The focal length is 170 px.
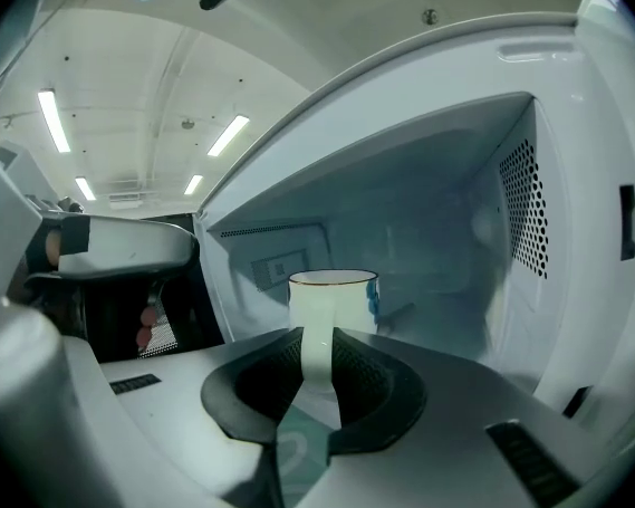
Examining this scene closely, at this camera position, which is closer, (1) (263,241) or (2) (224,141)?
(1) (263,241)

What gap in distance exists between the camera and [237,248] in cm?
23.1

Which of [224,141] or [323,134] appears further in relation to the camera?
[224,141]

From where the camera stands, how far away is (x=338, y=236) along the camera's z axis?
0.367 m

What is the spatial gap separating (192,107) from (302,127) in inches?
145.76

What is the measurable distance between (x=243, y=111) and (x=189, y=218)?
142.99 inches

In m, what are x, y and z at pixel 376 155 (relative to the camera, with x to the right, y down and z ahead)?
(0.028, -0.047, 0.070)

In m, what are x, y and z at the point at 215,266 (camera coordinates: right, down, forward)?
(-0.135, 0.018, 0.207)

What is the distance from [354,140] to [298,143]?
3.1cm

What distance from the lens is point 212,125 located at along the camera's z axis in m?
2.517

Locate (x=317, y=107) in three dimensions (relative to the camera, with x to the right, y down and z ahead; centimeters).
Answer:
(0.0, -6.7, 6.2)

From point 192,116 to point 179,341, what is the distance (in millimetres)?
3828

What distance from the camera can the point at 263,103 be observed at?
2345 mm

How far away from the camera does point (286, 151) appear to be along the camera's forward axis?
0.080 meters

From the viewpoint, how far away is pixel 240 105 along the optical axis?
2246 mm

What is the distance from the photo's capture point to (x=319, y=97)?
0.059 metres

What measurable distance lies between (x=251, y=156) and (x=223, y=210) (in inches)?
2.67

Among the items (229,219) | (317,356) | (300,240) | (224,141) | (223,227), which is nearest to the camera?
(317,356)

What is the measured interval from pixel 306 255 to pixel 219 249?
0.190 meters

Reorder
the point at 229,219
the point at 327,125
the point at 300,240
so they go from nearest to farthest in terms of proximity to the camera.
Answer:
the point at 327,125
the point at 229,219
the point at 300,240

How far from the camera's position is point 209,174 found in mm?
3961

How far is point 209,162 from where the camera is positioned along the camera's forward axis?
360.9 cm

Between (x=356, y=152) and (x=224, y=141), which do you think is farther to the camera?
(x=224, y=141)
